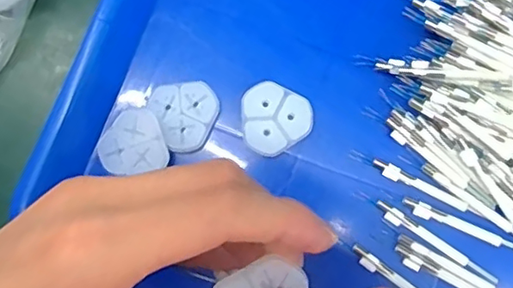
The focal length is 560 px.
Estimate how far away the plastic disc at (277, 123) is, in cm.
29.4
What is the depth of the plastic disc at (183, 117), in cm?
29.4
